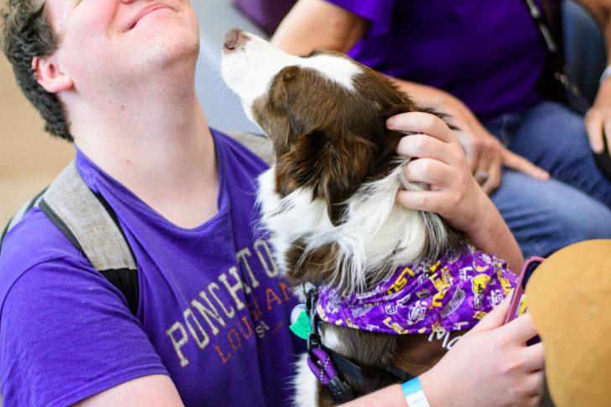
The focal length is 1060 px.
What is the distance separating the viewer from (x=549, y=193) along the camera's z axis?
2137mm

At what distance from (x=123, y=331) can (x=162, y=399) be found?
0.10 meters

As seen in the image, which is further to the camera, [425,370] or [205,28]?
[205,28]

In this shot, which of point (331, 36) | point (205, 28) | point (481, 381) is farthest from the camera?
point (205, 28)

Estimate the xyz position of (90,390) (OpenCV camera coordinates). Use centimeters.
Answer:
(-25, 22, 122)

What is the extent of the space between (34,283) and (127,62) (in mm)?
333

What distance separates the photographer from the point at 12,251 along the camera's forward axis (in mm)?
1372

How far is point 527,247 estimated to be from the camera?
212cm

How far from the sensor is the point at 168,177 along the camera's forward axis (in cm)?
151

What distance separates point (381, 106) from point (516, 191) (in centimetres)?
77

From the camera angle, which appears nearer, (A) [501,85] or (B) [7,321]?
(B) [7,321]

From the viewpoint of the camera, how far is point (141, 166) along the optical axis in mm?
1497

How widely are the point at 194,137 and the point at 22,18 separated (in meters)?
0.30

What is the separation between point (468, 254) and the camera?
1.45 meters

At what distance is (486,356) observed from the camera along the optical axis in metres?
1.13

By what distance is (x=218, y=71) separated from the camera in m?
2.31

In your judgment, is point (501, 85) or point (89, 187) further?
point (501, 85)

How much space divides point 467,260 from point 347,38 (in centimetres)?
84

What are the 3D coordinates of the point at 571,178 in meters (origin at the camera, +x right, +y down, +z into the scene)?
(0.59, -0.06, 2.36)

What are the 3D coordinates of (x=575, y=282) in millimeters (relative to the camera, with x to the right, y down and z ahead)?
(230, 67, 916)

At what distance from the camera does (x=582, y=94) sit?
8.94ft

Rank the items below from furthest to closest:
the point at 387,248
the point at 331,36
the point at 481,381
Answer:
the point at 331,36 → the point at 387,248 → the point at 481,381

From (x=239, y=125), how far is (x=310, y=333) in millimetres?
723
